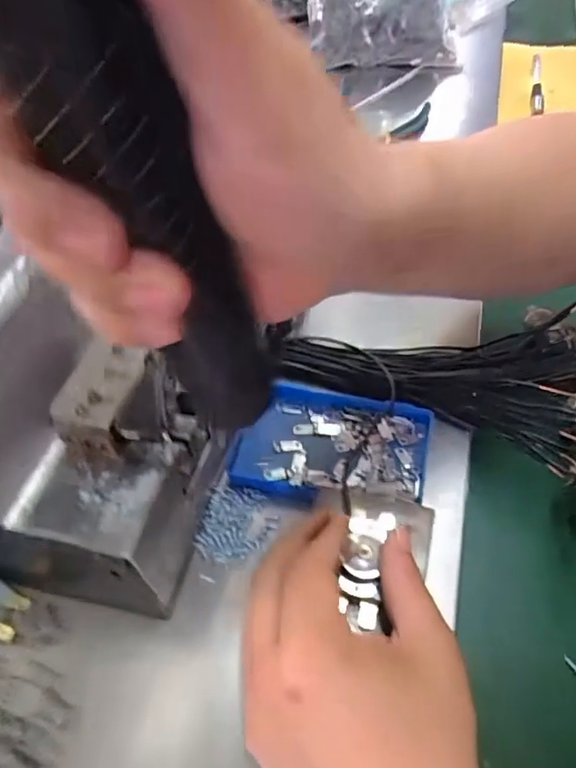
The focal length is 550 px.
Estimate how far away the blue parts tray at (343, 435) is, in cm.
33.1
